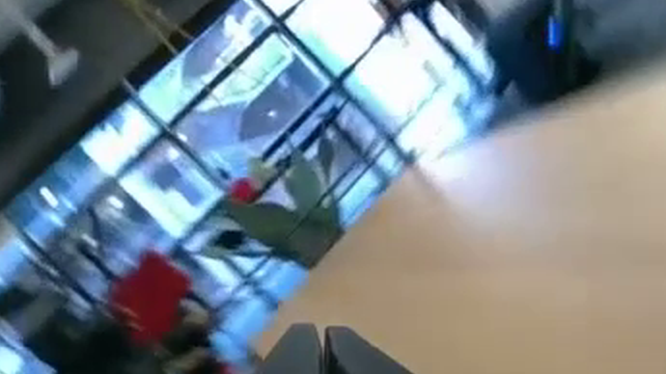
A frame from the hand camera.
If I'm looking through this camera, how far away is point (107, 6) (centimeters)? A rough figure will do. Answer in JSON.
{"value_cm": 403}

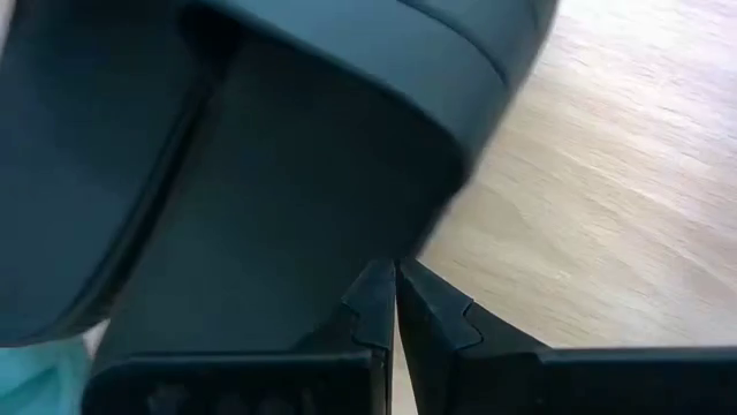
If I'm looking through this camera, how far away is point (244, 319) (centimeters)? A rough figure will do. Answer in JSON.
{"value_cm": 12}

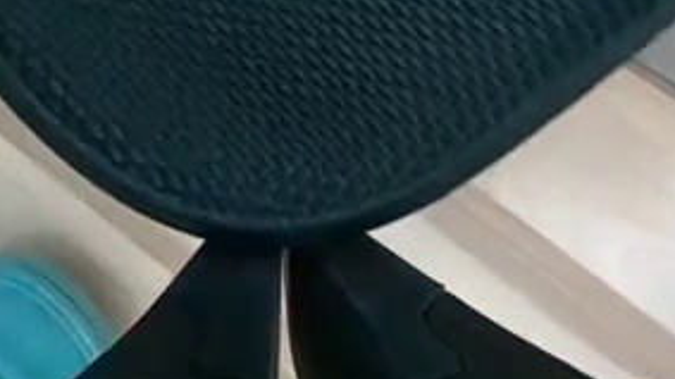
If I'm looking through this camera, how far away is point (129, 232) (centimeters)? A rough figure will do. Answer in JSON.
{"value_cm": 27}

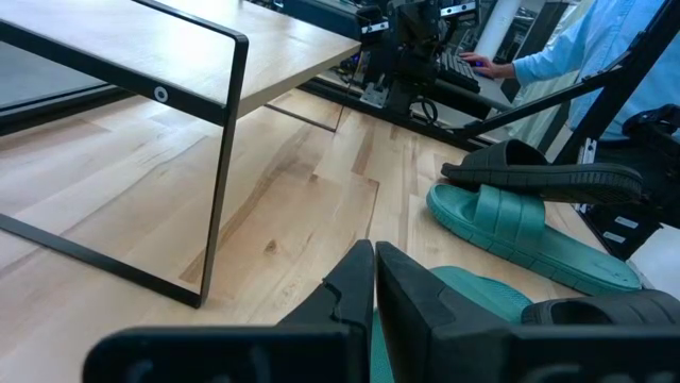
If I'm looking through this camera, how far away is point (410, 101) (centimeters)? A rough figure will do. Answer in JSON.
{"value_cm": 73}

